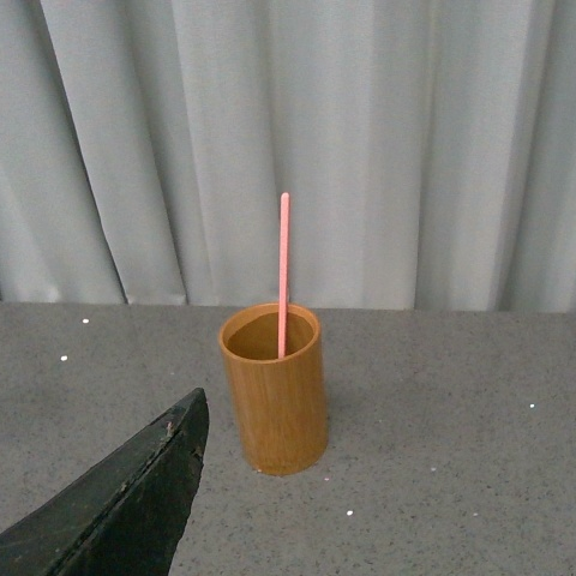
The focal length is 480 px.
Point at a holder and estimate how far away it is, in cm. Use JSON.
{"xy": [274, 389], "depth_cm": 36.4}
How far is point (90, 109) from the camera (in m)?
0.51
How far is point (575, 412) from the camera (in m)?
0.49
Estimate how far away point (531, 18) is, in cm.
47.6
